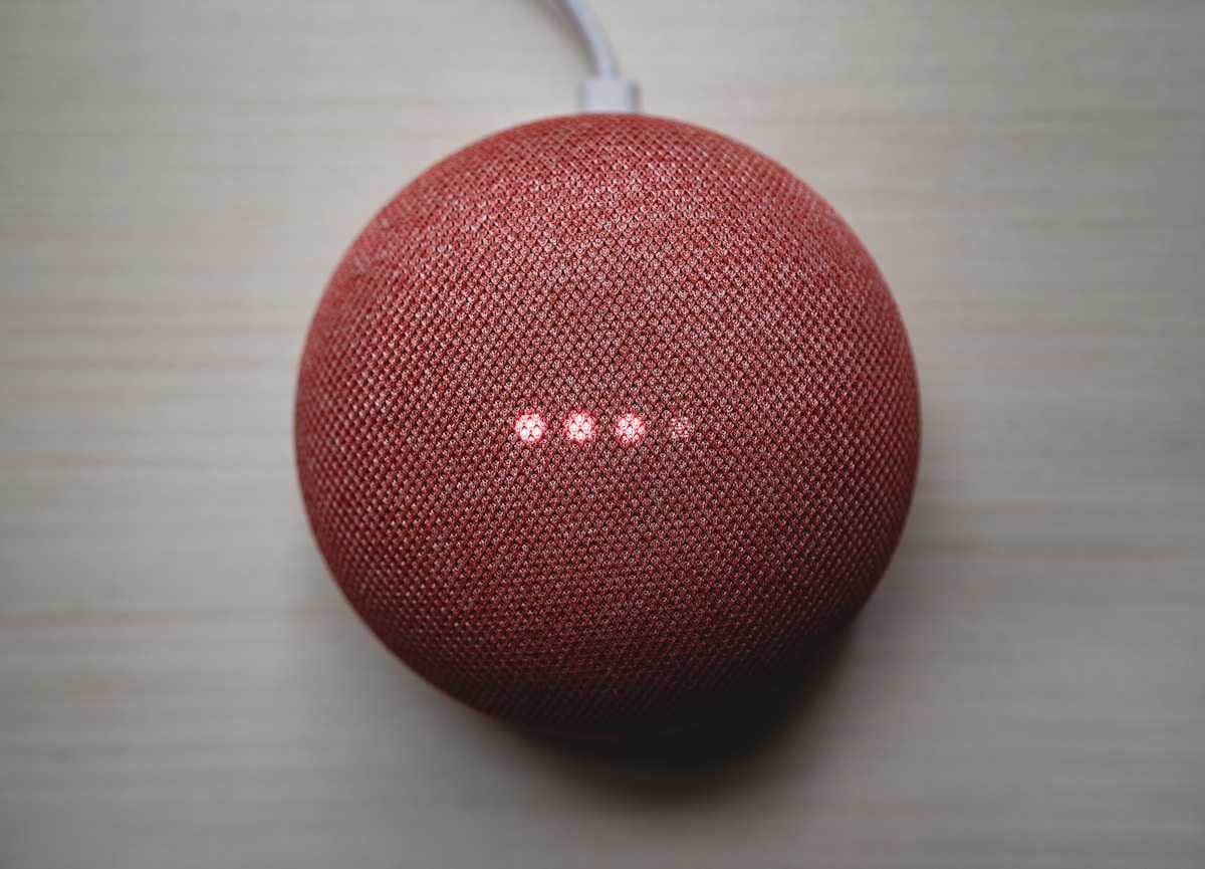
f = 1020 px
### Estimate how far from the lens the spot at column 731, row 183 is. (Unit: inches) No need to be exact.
7in.

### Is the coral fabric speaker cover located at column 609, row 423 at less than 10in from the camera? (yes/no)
Yes.

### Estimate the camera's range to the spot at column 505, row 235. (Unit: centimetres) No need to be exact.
I'd estimate 16cm.

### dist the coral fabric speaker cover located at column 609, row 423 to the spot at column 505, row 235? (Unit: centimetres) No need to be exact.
roughly 3cm

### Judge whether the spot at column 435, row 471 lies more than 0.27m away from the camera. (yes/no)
No.

